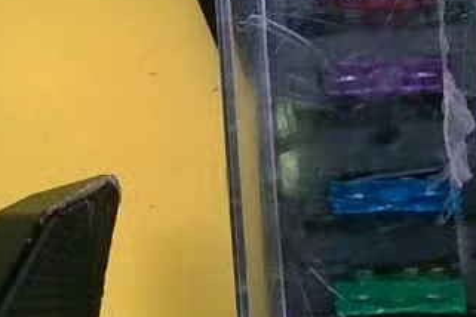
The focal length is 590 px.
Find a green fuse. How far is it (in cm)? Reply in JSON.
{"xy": [371, 295], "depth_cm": 9.8}
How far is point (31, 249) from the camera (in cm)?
6.8
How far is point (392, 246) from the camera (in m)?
0.098
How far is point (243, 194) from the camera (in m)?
0.099
